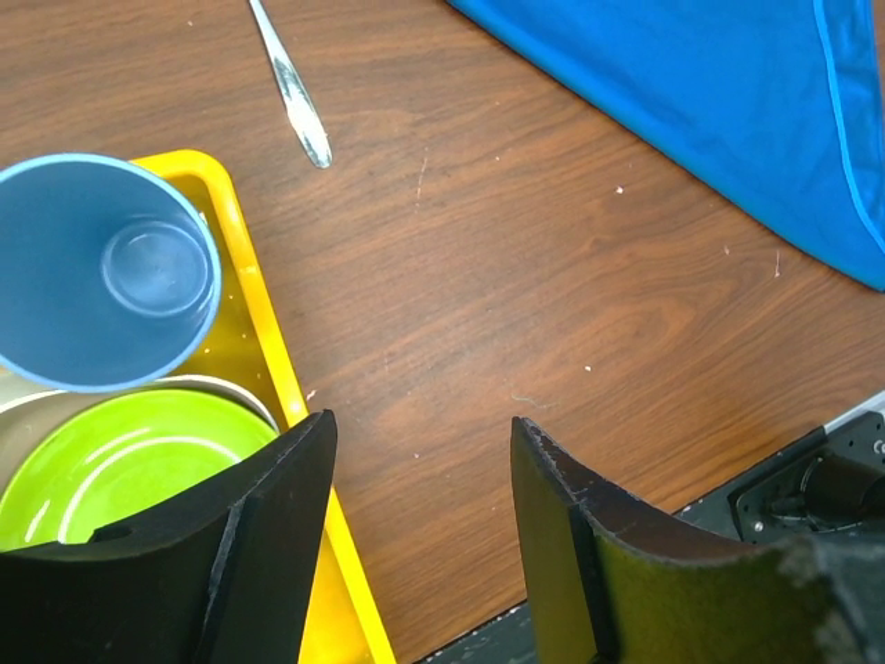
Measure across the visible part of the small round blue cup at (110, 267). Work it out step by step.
True size: about 8.6 cm
Edges: (110, 158), (110, 390)
Apparent size = 390 - 158 = 232 px
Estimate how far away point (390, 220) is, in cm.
36.1
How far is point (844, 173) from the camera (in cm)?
49.2
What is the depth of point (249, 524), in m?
0.083
